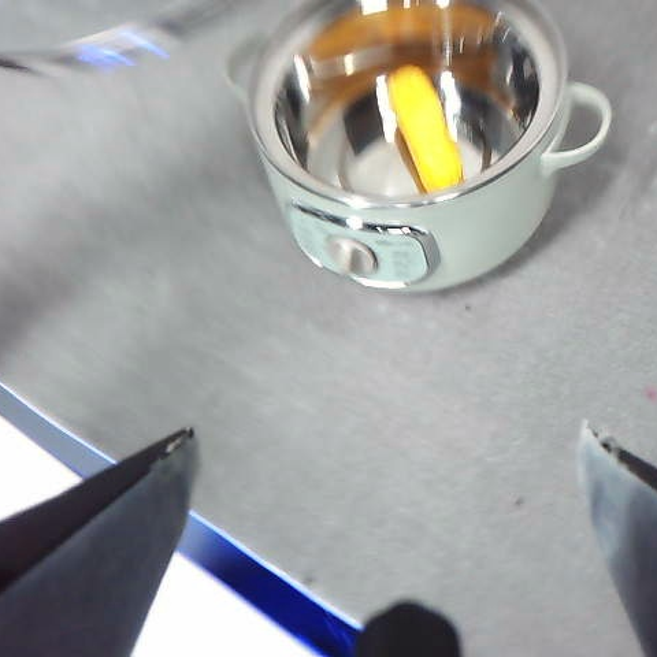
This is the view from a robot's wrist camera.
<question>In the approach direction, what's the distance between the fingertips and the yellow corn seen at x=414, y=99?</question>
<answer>16.5 inches.</answer>
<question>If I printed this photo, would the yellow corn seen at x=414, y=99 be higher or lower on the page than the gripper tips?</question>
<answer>Higher.</answer>
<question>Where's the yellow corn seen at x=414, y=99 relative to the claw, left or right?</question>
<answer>Right.</answer>
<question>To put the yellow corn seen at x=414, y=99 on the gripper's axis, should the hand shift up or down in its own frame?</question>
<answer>Up.</answer>
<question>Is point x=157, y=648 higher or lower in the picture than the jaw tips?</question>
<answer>Lower.</answer>
